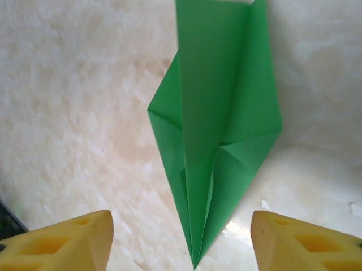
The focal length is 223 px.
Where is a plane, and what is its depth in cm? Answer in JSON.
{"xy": [215, 113], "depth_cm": 15.0}
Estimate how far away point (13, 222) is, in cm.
36.4
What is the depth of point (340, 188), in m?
0.132
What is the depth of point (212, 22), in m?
0.131
